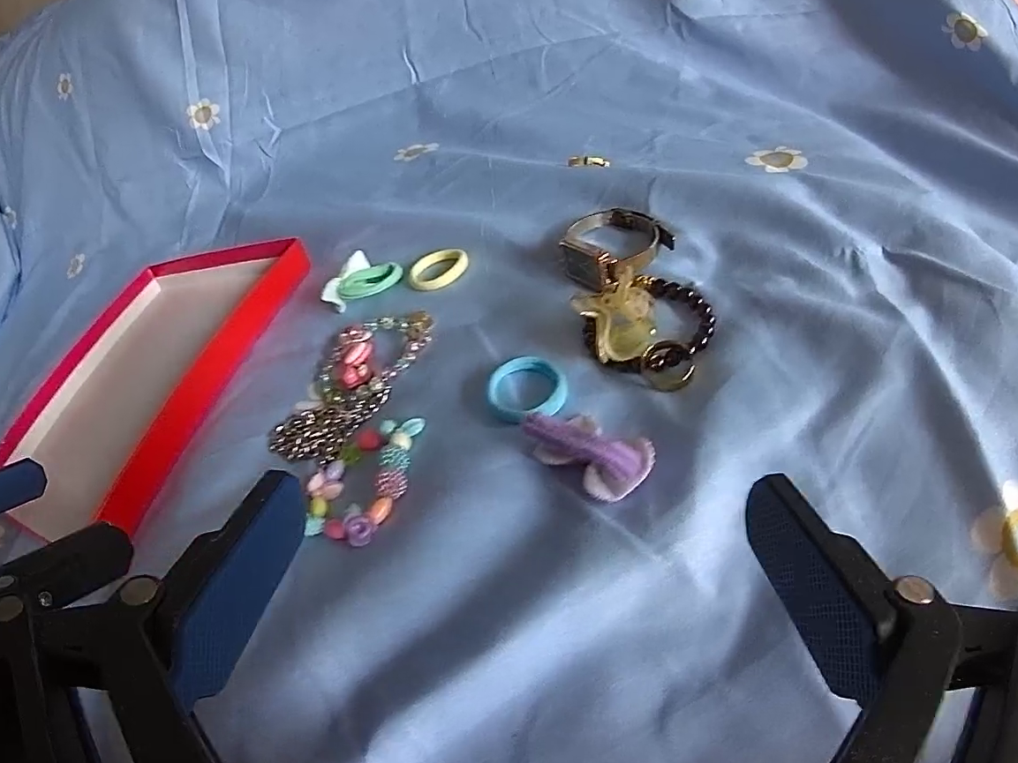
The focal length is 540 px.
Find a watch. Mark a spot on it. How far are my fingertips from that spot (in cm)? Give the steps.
Where the fingertips would meet: pixel (528, 469), depth ~ 12.9 cm
Watch: pixel (591, 266), depth ~ 28.4 cm
Forward = object depth - fingertip depth = 28.4 - 12.9 = 15.5 cm
Right of the fingertips ~ 3.5 cm
Down from the fingertips ~ -6.5 cm
Distance = sqrt(forward**2 + right**2 + down**2) = sqrt(15.5**2 + 3.5**2 + (-6.5)**2) = 17.2 cm
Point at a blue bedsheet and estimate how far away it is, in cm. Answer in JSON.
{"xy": [960, 294], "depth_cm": 19.9}
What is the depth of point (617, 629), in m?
0.140
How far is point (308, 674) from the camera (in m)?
0.143
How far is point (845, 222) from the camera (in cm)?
26.1
